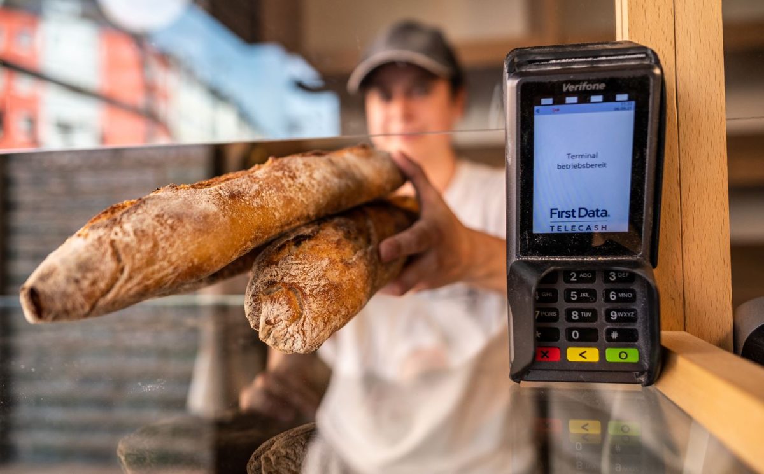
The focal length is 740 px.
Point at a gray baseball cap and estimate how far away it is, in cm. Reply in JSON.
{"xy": [409, 52], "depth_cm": 151.5}
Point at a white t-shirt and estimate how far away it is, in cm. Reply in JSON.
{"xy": [431, 310], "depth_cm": 154.0}
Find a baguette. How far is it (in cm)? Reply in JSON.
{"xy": [198, 231], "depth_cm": 59.7}
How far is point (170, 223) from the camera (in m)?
0.59
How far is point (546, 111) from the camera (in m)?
0.64
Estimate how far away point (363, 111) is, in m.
1.54
